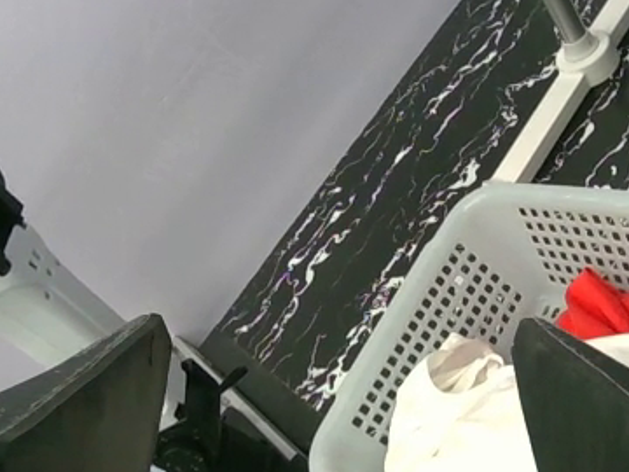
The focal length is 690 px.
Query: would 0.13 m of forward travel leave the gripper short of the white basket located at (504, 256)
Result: yes
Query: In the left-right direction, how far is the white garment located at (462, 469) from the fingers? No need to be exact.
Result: Probably 0.07 m right.
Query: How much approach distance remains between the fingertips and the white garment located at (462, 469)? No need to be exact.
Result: Something like 0.07 m.
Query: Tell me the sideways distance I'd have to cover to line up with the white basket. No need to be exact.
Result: Close to 0.13 m right.
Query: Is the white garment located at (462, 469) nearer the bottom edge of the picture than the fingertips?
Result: Yes.
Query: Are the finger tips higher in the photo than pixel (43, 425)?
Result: Yes.
